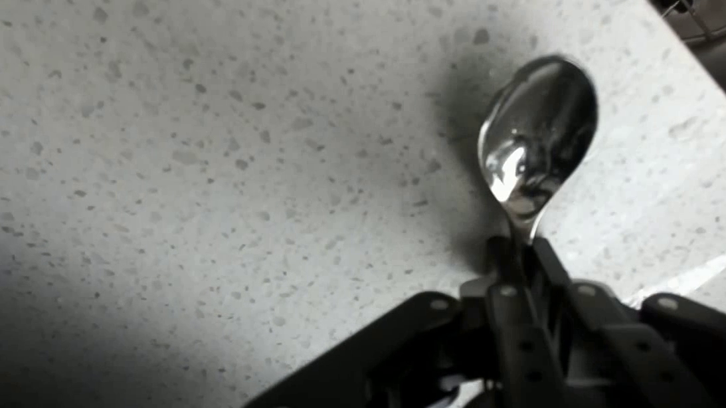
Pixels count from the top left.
With the gripper opened to 1 centimetre, will the silver spoon fit between the fingers? (Y/N)
Answer: N.
How much distance separates the camera from the silver spoon? (Unit: centimetres) A rough figure will do. Write numbers in words.
Answer: Thirteen centimetres.
What's the overall length of the silver spoon? (Unit: centimetres) A rough figure will do. Write numbers in words.
Answer: Four centimetres.
